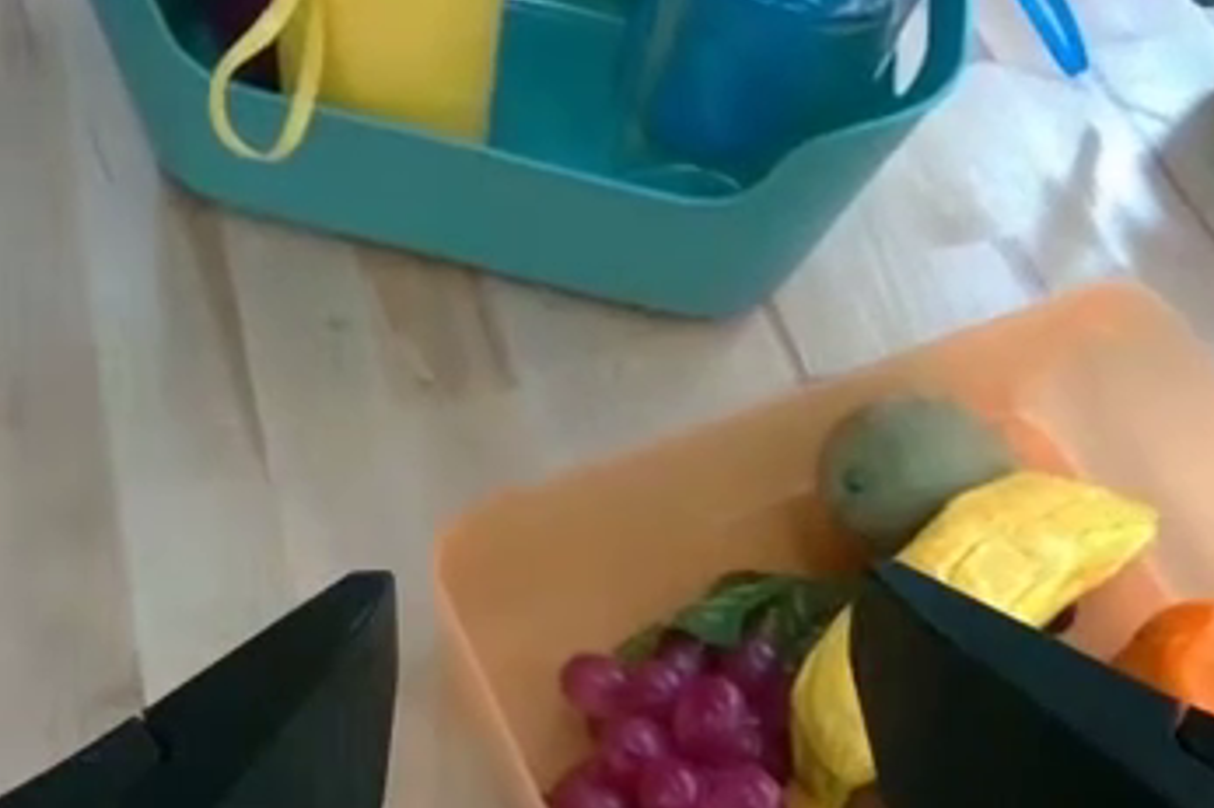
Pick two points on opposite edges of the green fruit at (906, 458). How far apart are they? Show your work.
Real span ≈ 5.1 cm
Endpoints: (829, 511), (973, 413)
Span in the image = √((973 - 829)² + (511 - 413)²) = 174 px
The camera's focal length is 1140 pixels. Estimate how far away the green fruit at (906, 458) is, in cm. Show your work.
Depth = focal length · real span / span in the image = 1140 · 5.1 / 174 = 33.4 cm
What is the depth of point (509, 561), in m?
0.31
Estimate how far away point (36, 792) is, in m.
0.06
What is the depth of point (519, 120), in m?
0.45
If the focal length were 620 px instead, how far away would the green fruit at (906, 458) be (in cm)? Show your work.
Depth = focal length · real span / span in the image = 620 · 5.1 / 174 = 18.2 cm
